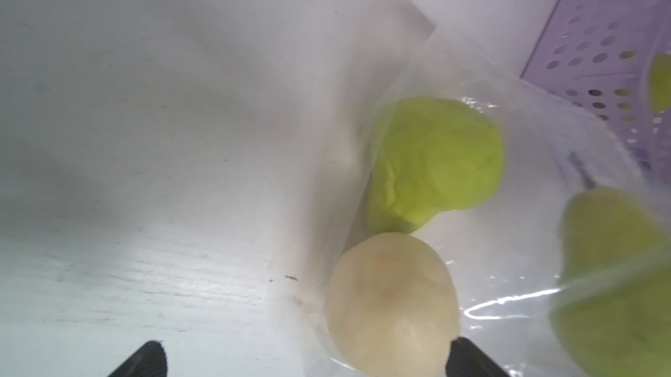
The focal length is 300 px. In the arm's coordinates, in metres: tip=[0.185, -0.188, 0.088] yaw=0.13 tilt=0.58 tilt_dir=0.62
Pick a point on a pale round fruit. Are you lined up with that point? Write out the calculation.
Pale round fruit: at (392, 309)
Spot straight below the gripper: (234, 253)
Gap right in the picture ≈ 0.055 m
Gap up in the picture ≈ -0.013 m
Picture right, in the arm's axes = (cos(yaw), sin(yaw)) = (cos(0.13), sin(0.13)) = (0.992, 0.130)
Picture up, in the arm's axes = (-sin(yaw), cos(yaw)) = (-0.130, 0.992)
Move = gap right × picture right + gap up × picture up = 0.055 × (0.992, 0.130) + (-0.013) × (-0.130, 0.992) = (0.056, -0.006) m
New position = tip + move = (0.185, -0.188) + (0.056, -0.006) = (0.241, -0.194) m
Length of the move = √(0.056² + (-0.006)²) = 0.056 m
Lined up (within 0.02 m)? 0.056 ≥ 0.02, so no
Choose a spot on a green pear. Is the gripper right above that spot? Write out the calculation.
Green pear: at (440, 156)
Spot straight below the gripper: (234, 253)
Gap right in the picture ≈ 0.091 m
Gap up in the picture ≈ 0.051 m
Picture right, in the arm's axes = (cos(yaw), sin(yaw)) = (cos(0.13), sin(0.13)) = (0.992, 0.130)
Picture up, in the arm's axes = (-sin(yaw), cos(yaw)) = (-0.130, 0.992)
Move = gap right × picture right + gap up × picture up = 0.091 × (0.992, 0.130) + 0.051 × (-0.130, 0.992) = (0.084, 0.062) m
New position = tip + move = (0.185, -0.188) + (0.084, 0.062) = (0.269, -0.126) m
Length of the move = √(0.084² + 0.062²) = 0.104 m
Lined up (within 0.02 m)? 0.104 ≥ 0.02, so no
